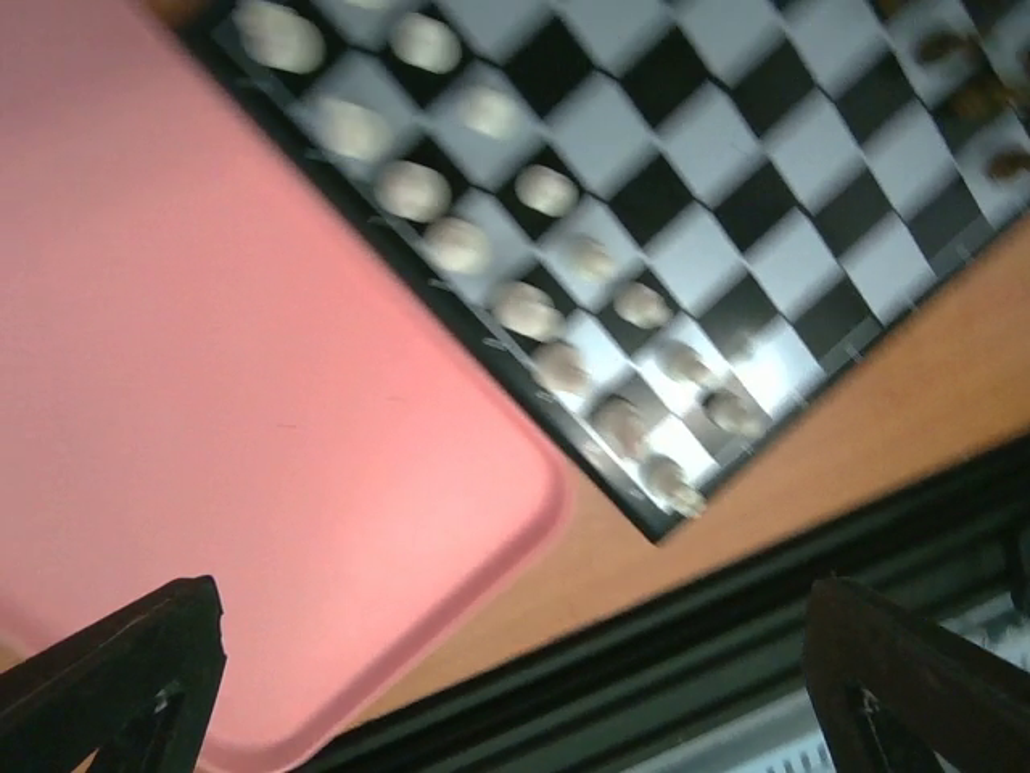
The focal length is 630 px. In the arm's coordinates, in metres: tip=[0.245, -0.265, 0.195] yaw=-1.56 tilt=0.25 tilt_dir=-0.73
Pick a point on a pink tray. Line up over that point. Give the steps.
Pink tray: at (234, 406)
Where the gripper would land: (440, 368)
Error right in the image ≈ -0.085 m
Error up in the image ≈ -0.013 m
Image right, in the arm's axes = (cos(yaw), sin(yaw)) = (cos(-1.56), sin(-1.56)) = (0.011, -1.000)
Image up, in the arm's axes = (-sin(yaw), cos(yaw)) = (1.000, 0.011)
Move = error right × image right + error up × image up = -0.085 × (0.011, -1.000) + (-0.013) × (1.000, 0.011) = (-0.014, 0.085) m
New position = tip + move = (0.245, -0.265) + (-0.014, 0.085) = (0.231, -0.180) m
Distance to move = √((-0.014)² + 0.085²) = 0.086 m
Lined up before the move (within 0.02 m)? 0.086 ≥ 0.02, so no
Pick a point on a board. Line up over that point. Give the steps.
Board: at (667, 208)
Where the gripper would land: (440, 368)
Error right in the image ≈ 0.092 m
Error up in the image ≈ 0.065 m
Image right, in the arm's axes = (cos(yaw), sin(yaw)) = (cos(-1.56), sin(-1.56)) = (0.011, -1.000)
Image up, in the arm's axes = (-sin(yaw), cos(yaw)) = (1.000, 0.011)
Move = error right × image right + error up × image up = 0.092 × (0.011, -1.000) + 0.065 × (1.000, 0.011) = (0.066, -0.091) m
New position = tip + move = (0.245, -0.265) + (0.066, -0.091) = (0.311, -0.356) m
Distance to move = √(0.066² + (-0.091)²) = 0.112 m
Lined up before the move (within 0.02 m)? 0.112 ≥ 0.02, so no
